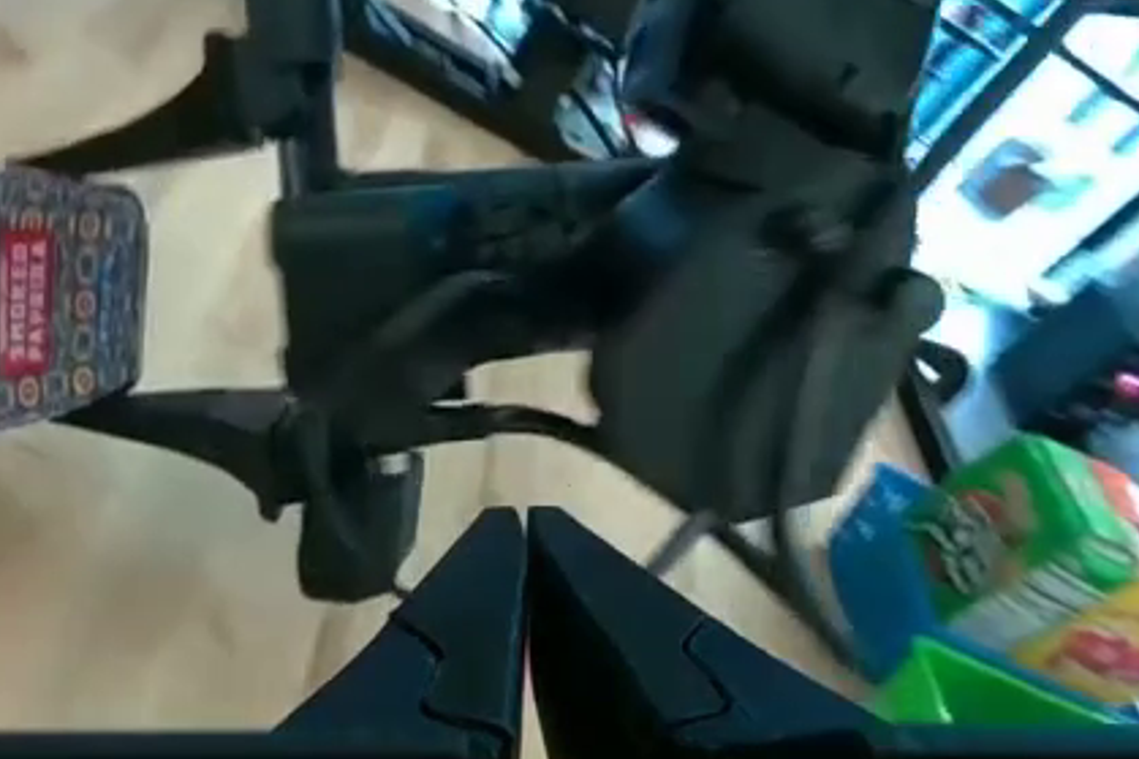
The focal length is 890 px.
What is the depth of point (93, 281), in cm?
25.3
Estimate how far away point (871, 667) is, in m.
0.440
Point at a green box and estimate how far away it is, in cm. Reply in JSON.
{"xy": [1034, 548], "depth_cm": 39.6}
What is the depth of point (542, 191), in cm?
24.1
